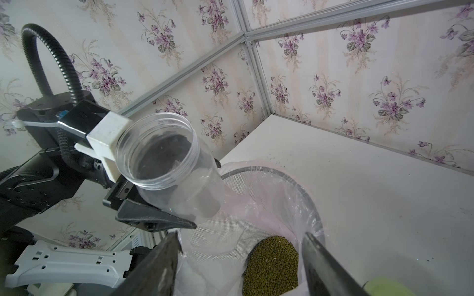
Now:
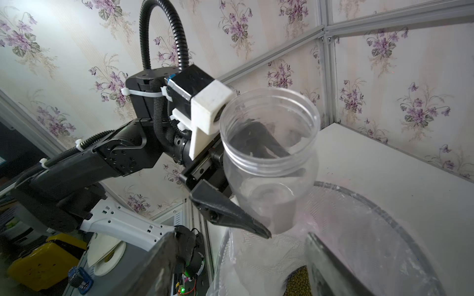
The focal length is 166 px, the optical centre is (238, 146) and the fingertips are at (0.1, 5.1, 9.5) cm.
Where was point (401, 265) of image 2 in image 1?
[299, 211]
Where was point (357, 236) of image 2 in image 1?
[282, 201]
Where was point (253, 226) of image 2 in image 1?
[180, 223]
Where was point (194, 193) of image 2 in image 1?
[119, 214]
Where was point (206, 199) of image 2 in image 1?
[133, 215]
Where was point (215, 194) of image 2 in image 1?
[140, 209]
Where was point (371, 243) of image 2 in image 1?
[288, 203]
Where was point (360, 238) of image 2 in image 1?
[284, 202]
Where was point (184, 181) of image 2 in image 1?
[109, 205]
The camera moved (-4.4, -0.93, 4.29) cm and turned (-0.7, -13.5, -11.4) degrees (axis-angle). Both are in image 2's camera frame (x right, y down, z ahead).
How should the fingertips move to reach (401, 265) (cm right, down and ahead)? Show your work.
Same point in image 1: (299, 211)
Lens distortion: small
With the camera's turn undone = (299, 211) rotated by (0.7, 13.5, 11.4) degrees = (331, 232)
Disparity in x = 331 - 401 = -70 px
Pixels from centre = 331 - 238 = 93 px
Depth = (focal length * move right - pixels from centre * move ahead) / disparity = (166 * (-4.4) - 93 * 4.29) / (-70) = (-730.4 - 398.97) / (-70) = -1129.37 / (-70) = 16.1 cm
Right of the camera: about 15.8 cm
Down from the camera: about 10.7 cm
From the fingertips = (right, down, depth) - fingertips = (15.8, 10.7, 16.1) - (0.1, 5.1, 9.5) = (15.7, 5.6, 6.6) cm
Between the fingers? no
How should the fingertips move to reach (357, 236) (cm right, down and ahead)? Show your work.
Same point in image 1: (282, 201)
Lens distortion: small
With the camera's turn undone = (282, 201) rotated by (0.7, 13.5, 11.4) degrees = (314, 216)
Disparity in x = 314 - 357 = -43 px
Pixels from centre = 314 - 238 = 76 px
Depth = (focal length * move right - pixels from centre * move ahead) / disparity = (166 * (-4.4) - 76 * 4.29) / (-43) = (-730.4 - 326.04) / (-43) = -1056.44 / (-43) = 24.6 cm
Right of the camera: about 17.5 cm
Down from the camera: about 12.3 cm
From the fingertips = (right, down, depth) - fingertips = (17.5, 12.3, 24.6) - (0.1, 5.1, 9.5) = (17.4, 7.2, 15.1) cm
Between the fingers? no
